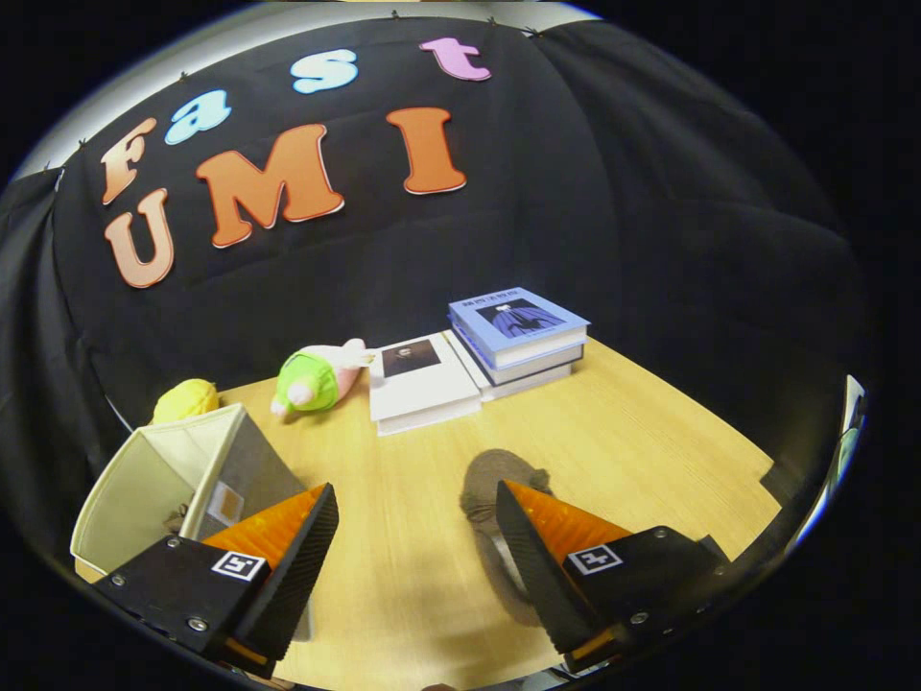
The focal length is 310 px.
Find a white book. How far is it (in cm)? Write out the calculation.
Pixel: (421, 387)
Edges: (369, 394), (465, 370)
Span in the image = √((465 - 369)² + (394 - 370)²) = 99 px
Real span ≈ 15.8 cm
Distance from the camera = focal length × real span / span in the image = 310 × 15.8 / 99 = 49.5 cm
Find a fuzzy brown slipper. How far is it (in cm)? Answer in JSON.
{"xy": [498, 466], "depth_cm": 26.5}
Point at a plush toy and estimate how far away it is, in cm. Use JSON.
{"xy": [318, 372], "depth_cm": 48.2}
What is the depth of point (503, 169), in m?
0.665
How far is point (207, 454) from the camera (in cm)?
29.7
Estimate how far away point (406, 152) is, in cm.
61.5
